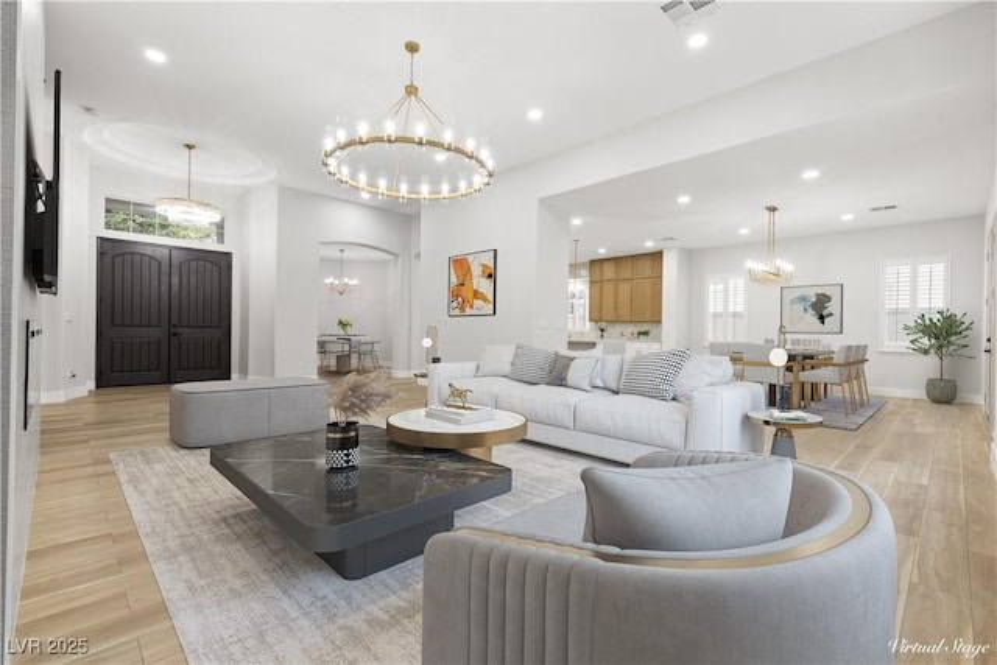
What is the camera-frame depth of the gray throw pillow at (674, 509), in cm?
87.8
